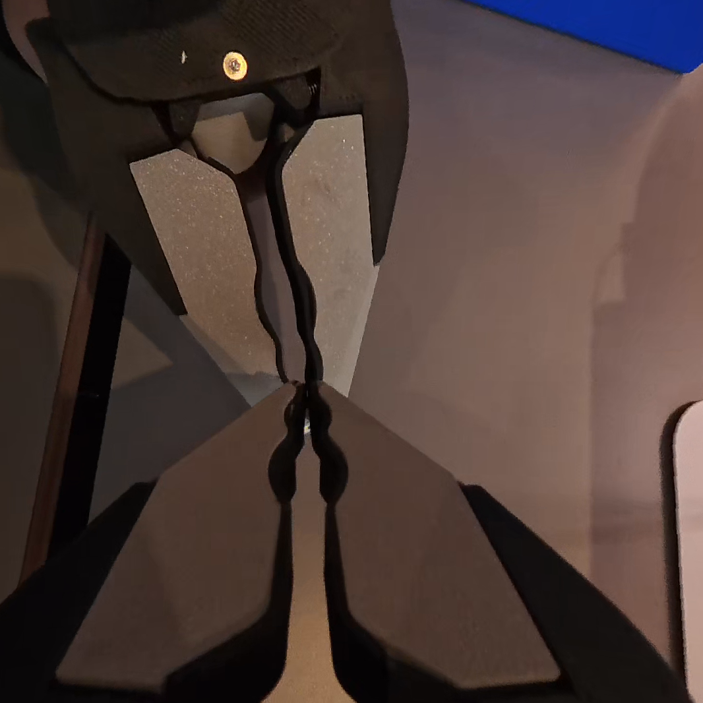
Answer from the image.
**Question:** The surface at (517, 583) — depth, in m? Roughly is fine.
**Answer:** I'd estimate 0.07 m.

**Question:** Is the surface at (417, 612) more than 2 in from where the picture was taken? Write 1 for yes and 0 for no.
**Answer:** 1

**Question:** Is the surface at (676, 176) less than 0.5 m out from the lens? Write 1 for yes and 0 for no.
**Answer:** 1

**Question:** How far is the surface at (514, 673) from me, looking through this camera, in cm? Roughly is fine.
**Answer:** Roughly 6 cm from the viewpoint.

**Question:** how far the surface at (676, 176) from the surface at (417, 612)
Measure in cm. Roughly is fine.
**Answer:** Straight line: 34 cm.

